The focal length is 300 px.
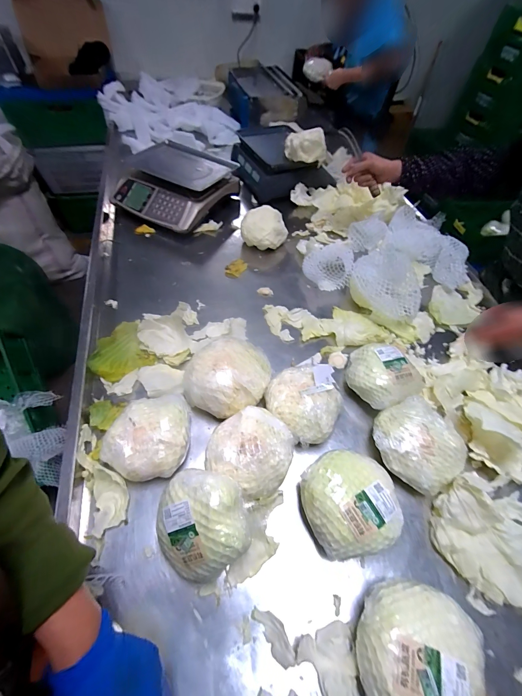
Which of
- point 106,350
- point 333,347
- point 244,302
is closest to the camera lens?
point 106,350

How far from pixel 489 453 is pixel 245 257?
2.614ft

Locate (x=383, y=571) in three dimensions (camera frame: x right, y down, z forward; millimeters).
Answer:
(205, 373, 504)

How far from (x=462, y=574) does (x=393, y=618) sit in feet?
0.53

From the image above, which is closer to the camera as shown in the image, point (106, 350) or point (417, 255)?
point (106, 350)

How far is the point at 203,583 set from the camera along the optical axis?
476 millimetres

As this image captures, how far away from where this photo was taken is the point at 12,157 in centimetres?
148.6

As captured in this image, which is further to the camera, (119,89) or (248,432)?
(119,89)

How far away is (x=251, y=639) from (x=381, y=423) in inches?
15.96

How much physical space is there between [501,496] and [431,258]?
651mm

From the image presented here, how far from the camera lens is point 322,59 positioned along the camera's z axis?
150.2cm

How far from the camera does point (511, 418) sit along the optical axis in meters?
0.62

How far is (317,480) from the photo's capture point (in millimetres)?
505

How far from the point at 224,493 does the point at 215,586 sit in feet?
0.53

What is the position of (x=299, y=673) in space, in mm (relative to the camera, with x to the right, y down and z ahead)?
(55, 465, 431)

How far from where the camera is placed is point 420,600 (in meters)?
0.43

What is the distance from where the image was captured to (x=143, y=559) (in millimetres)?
492

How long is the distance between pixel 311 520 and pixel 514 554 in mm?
328

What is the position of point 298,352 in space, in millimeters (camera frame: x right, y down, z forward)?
(94, 12, 759)

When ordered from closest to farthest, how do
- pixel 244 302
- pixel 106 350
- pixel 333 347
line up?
pixel 106 350, pixel 333 347, pixel 244 302

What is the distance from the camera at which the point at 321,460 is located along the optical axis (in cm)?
53.0

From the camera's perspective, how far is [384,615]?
1.358ft
